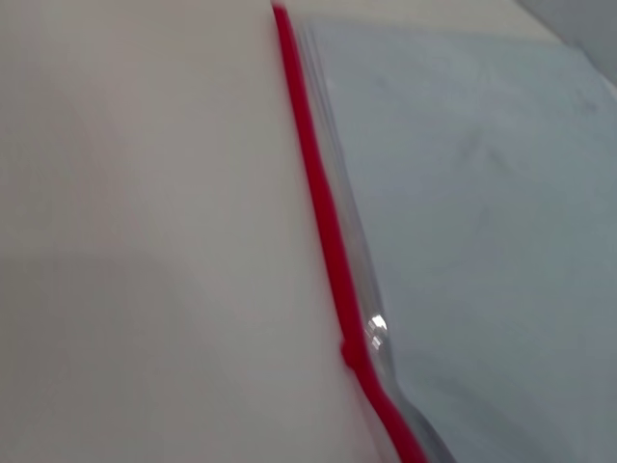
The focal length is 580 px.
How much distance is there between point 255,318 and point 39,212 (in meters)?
0.09

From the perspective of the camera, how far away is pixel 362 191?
0.881 feet

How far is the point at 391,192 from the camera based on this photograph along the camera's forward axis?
10.71 inches

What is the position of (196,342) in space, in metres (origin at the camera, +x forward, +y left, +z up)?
(0.198, 0.040, -0.037)

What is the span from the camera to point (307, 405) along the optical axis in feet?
0.65

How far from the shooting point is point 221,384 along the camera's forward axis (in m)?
0.19

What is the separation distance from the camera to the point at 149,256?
0.21 metres

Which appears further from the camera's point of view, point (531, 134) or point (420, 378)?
point (531, 134)

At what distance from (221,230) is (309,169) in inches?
2.12

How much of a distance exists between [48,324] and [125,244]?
0.04m

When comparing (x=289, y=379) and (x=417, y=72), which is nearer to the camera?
(x=289, y=379)

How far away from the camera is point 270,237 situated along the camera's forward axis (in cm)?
23.3

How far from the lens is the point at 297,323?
21.3cm

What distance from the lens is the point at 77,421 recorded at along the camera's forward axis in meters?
0.18

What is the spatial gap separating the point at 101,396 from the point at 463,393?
129mm

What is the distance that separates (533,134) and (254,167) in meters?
0.16

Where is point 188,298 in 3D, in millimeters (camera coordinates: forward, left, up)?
(207, 45, -23)

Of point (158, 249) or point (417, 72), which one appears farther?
point (417, 72)

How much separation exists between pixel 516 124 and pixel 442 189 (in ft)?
0.26

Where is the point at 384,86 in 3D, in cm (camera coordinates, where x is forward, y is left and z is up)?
(31.9, -3.8, 8.0)

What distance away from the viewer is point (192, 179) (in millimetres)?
242
